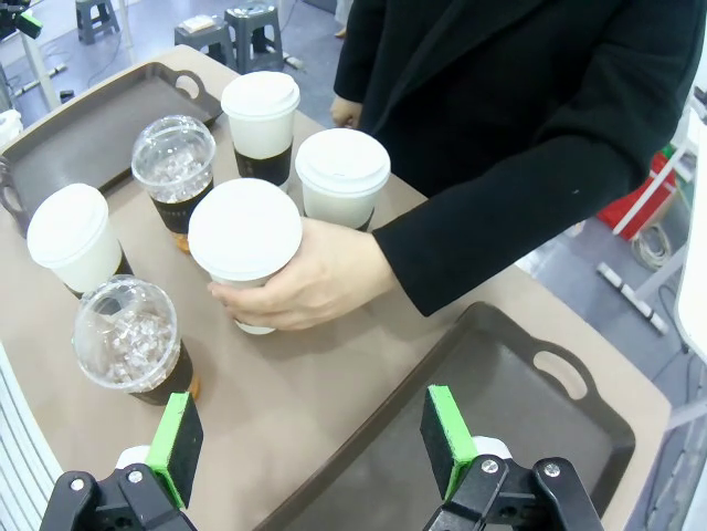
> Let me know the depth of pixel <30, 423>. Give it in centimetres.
44.3
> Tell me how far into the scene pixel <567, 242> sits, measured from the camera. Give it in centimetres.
190.8
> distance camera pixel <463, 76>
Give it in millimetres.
438
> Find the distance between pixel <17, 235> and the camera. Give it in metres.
0.458
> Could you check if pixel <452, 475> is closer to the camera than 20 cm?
Yes
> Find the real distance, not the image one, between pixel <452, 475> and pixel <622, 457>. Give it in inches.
17.8
